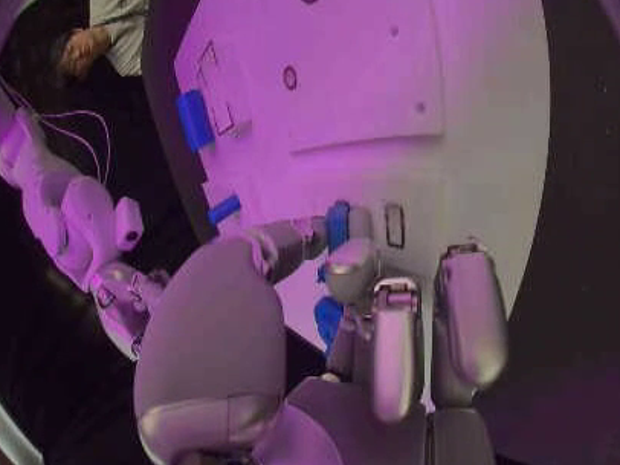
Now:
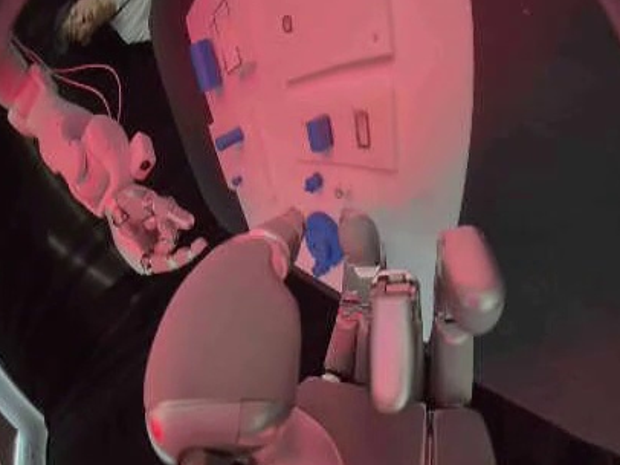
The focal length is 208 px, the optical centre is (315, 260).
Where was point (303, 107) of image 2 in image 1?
[313, 187]
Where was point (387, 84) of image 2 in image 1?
[431, 172]
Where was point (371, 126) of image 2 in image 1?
[407, 222]
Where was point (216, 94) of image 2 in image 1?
[208, 153]
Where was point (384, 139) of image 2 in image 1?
[423, 242]
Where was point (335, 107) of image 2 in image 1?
[357, 193]
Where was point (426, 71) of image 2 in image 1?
[486, 158]
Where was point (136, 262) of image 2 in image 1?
[126, 346]
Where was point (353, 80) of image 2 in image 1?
[384, 161]
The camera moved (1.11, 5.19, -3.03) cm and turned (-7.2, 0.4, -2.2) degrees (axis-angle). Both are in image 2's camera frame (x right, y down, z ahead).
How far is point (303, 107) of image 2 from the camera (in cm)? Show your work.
Same point in image 1: (313, 187)
Lens distortion: too large to triangulate
Depth by eye ≈ 17.1 cm
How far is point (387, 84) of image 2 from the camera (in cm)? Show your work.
Same point in image 1: (431, 172)
Lens distortion: too large to triangulate
Depth by eye ≈ 11.9 cm
